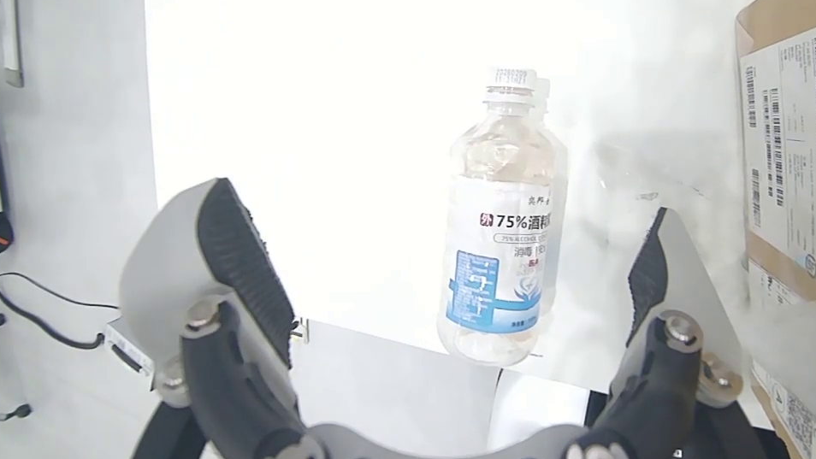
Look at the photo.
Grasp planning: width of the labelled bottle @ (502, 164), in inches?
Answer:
It's about 2.3 inches across.
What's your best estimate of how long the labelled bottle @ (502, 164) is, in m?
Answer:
I make the labelled bottle @ (502, 164) about 0.176 metres.
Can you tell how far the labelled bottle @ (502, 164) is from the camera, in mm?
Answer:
I'd say 229 millimetres.
